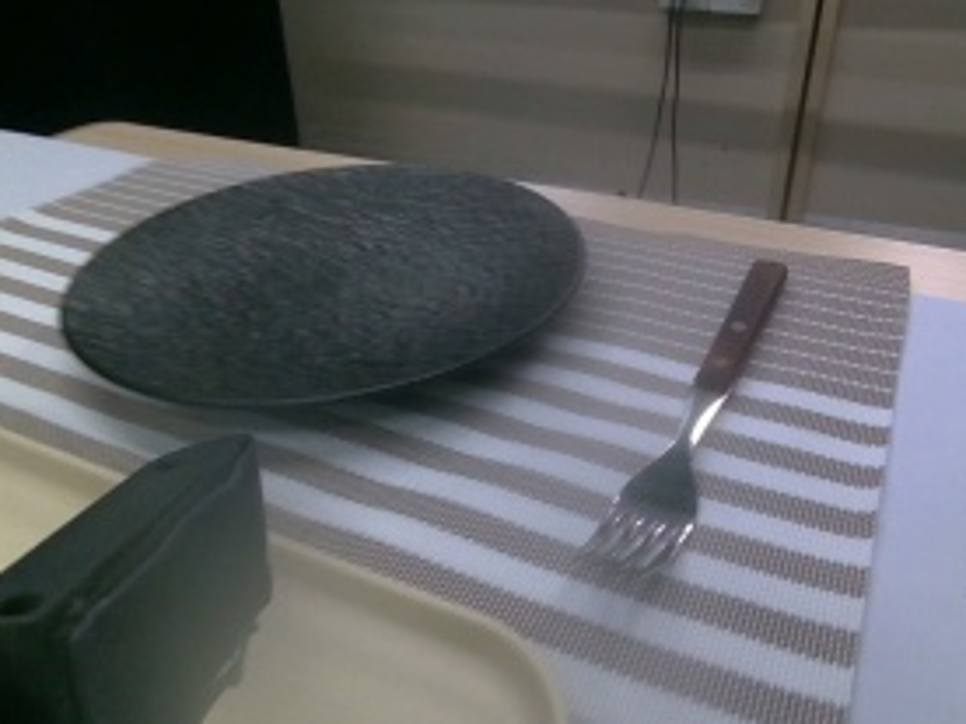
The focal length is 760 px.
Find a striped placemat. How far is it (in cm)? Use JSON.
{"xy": [446, 480], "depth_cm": 23.8}
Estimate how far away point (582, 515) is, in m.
0.23
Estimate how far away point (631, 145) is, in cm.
141.6
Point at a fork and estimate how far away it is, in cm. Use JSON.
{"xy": [649, 526], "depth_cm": 22.0}
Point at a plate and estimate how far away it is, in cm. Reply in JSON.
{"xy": [320, 285], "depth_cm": 32.7}
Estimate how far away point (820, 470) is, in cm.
23.9
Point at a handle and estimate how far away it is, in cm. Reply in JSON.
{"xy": [757, 299], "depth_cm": 30.6}
